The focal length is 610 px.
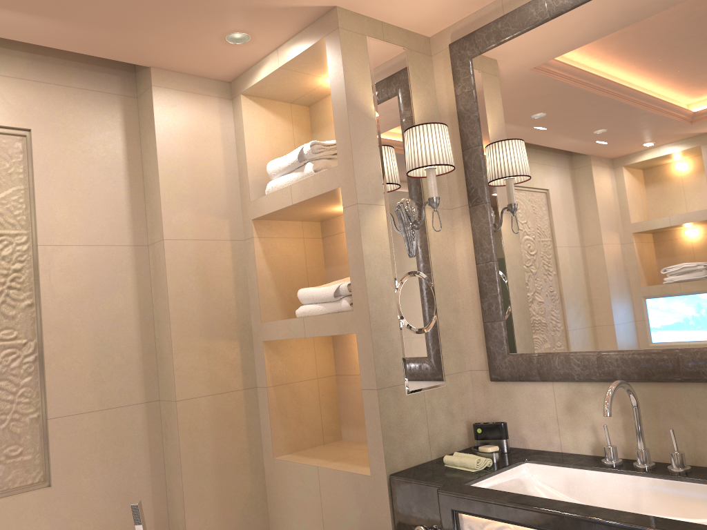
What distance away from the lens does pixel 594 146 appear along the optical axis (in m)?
1.97

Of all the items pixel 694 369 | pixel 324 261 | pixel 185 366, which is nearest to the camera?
pixel 694 369

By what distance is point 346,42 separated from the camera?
2.20 metres

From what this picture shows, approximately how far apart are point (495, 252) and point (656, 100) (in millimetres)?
730

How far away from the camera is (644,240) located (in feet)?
6.10

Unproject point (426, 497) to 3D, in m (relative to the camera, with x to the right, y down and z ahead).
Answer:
(0.23, 0.73, 1.91)

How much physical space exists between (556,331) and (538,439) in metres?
0.40

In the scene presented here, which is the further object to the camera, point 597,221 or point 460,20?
point 460,20

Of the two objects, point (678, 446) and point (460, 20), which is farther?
point (460, 20)

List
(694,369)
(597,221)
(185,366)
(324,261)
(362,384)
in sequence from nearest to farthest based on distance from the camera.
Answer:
(694,369) → (597,221) → (362,384) → (185,366) → (324,261)

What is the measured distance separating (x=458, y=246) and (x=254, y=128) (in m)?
1.05

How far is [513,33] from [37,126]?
1.81 m

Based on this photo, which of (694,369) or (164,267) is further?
(164,267)

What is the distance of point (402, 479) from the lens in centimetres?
198

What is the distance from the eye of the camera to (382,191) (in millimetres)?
2211

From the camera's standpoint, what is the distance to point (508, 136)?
2.22 meters

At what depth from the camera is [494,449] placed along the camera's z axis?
81.0 inches

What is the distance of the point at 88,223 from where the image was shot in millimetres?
2412

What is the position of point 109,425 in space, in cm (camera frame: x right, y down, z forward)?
(-94, 62, 236)

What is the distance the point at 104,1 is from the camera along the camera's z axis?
2.00 meters

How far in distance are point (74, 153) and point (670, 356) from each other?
223cm

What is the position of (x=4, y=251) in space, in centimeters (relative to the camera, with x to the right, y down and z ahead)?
(-127, -5, 223)

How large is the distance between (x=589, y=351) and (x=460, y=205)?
752mm
